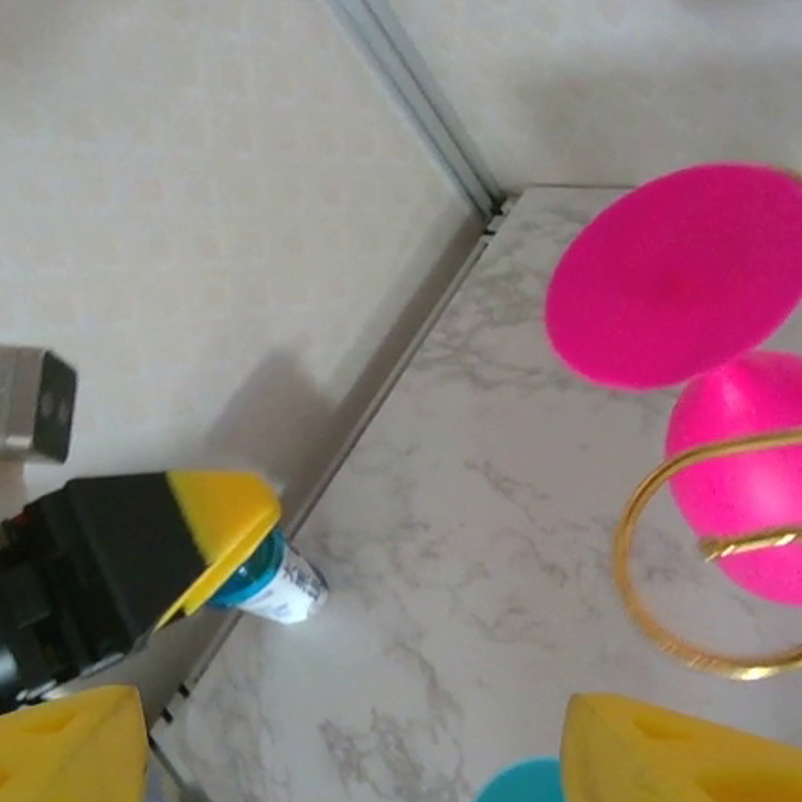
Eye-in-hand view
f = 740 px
<question>If the gripper were to line up with the pink bowl @ (691,270), would it shift left or right?</question>
<answer>Right.</answer>
<question>How far must you still advance to be level with the pink bowl @ (691,270)?</question>
<answer>13.7 centimeters or so.</answer>
<question>What up/down adjustment of the end effector, in its own frame, centers it on the pink bowl @ (691,270)?</question>
<answer>Offset is 3.0 centimeters up.</answer>
